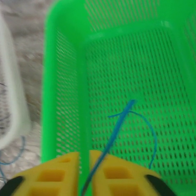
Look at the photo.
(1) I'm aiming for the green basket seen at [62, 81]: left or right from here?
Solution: In the photo, the green basket seen at [62, 81] is found to the left of the gripper.
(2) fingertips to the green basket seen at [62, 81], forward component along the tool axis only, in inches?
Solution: The approach-axis offset between the TCP and the green basket seen at [62, 81] is 6.7 in.
